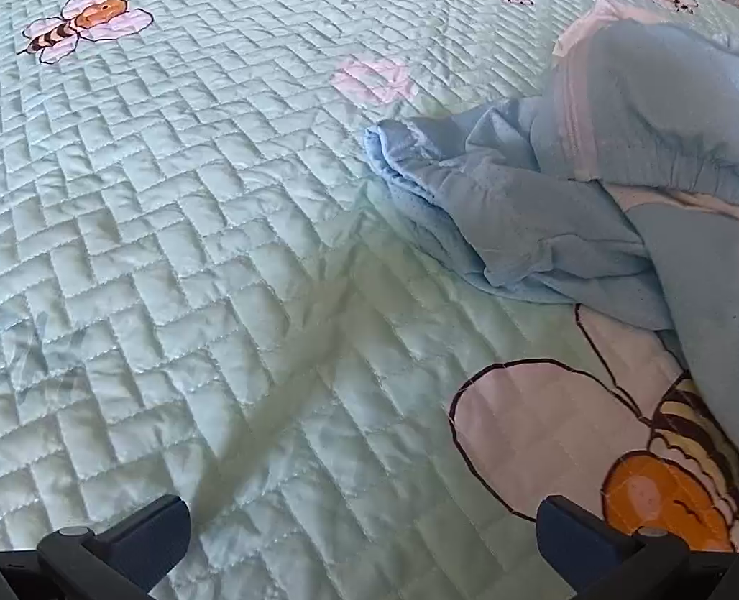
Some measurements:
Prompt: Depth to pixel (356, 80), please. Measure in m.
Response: 0.286 m.

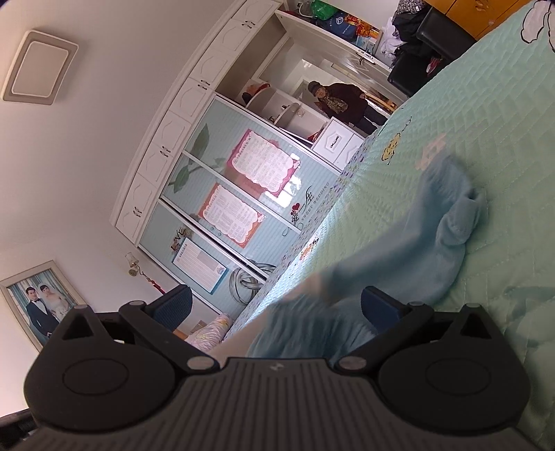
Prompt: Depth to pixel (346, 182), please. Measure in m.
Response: 0.992 m.

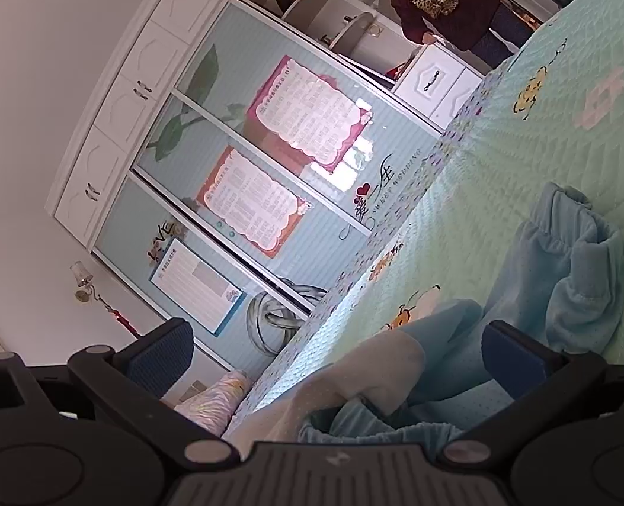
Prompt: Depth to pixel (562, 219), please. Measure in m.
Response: 0.144 m.

